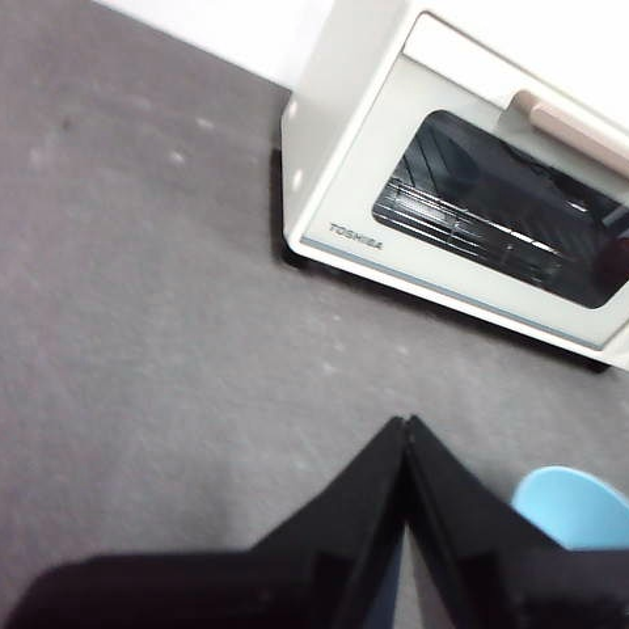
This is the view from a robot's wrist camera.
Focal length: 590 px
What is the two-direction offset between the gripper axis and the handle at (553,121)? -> right 8.5 centimeters, up 5.5 centimeters
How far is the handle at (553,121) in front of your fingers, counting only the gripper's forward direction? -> 25.8 centimeters
